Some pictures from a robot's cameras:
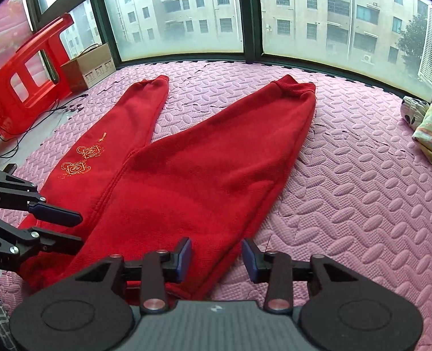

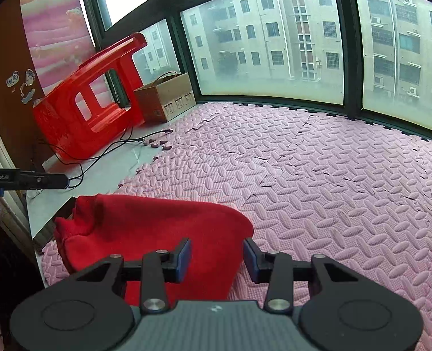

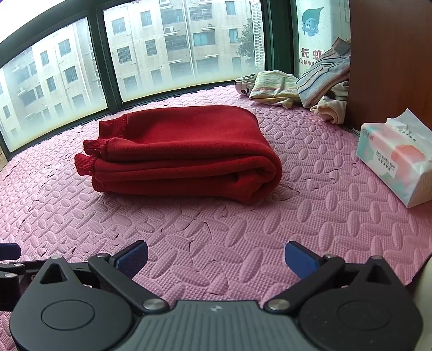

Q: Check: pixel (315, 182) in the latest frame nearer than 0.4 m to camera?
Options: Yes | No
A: Yes
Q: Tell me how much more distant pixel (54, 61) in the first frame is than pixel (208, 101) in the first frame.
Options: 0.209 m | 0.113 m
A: 0.209 m
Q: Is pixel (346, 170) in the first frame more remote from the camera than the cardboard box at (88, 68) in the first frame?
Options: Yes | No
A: No
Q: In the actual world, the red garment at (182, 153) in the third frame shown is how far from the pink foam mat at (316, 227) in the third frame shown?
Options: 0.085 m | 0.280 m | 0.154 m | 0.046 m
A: 0.154 m
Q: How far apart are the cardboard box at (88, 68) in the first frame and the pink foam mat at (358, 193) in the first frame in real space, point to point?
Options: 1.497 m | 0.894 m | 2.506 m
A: 0.894 m
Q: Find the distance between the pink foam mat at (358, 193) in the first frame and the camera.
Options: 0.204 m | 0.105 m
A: 0.204 m
